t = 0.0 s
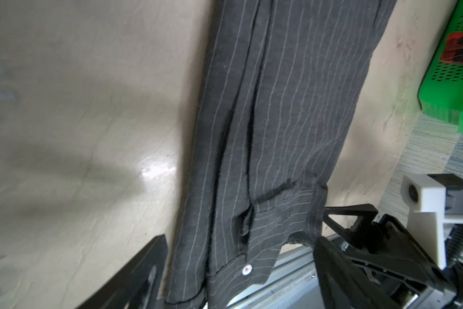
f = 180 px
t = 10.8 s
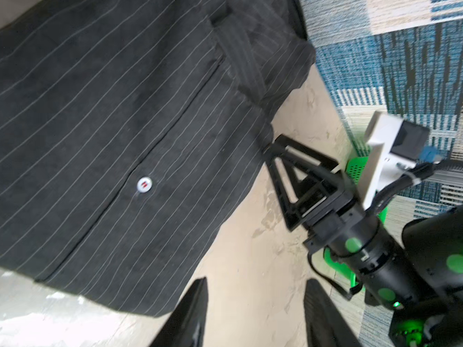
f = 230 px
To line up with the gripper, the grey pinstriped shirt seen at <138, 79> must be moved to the right in this image.
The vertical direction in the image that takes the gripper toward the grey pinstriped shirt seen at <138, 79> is up.
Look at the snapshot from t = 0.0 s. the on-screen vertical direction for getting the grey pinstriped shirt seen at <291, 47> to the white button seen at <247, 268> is down
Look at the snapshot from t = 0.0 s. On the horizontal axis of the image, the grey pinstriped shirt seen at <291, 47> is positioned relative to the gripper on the right.
